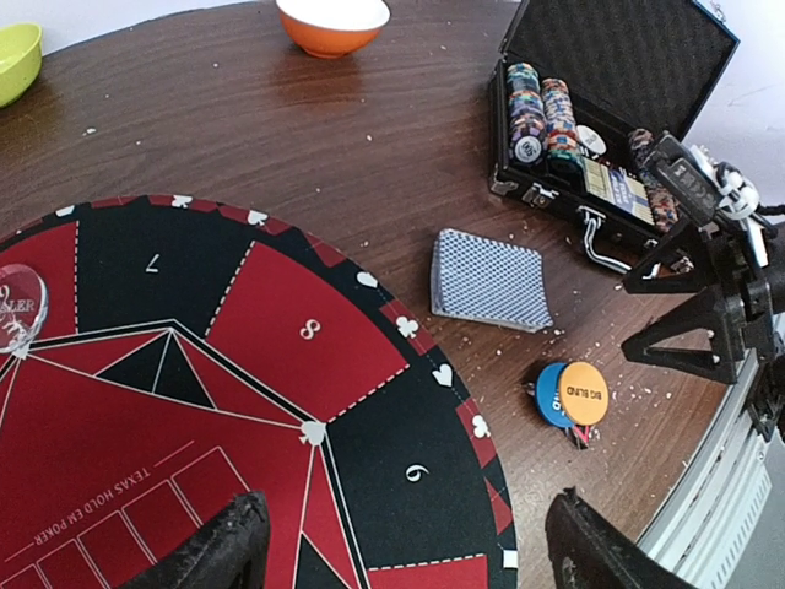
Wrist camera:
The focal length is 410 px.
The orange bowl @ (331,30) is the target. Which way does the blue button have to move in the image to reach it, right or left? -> left
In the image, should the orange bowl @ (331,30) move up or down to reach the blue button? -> down
